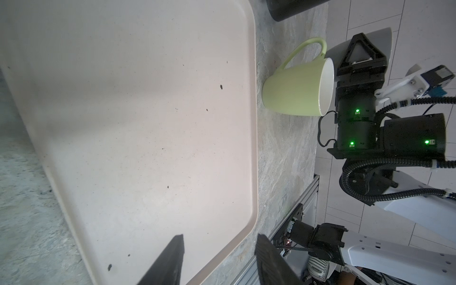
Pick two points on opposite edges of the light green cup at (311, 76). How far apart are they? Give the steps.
Real span ~ 10.2 cm
Edges: (273, 74), (333, 78)
Apparent span = sqrt((333 - 273)**2 + (78 - 74)**2) = 60 px
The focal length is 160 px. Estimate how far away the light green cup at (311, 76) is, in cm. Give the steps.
Distance from the camera = focal length * real span / apparent span = 160 * 10.2 / 60 = 27.2 cm
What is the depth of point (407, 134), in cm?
23.7
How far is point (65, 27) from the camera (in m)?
0.12
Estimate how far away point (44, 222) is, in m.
0.13
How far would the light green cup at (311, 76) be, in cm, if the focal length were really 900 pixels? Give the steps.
Distance from the camera = focal length * real span / apparent span = 900 * 10.2 / 60 = 153.0 cm
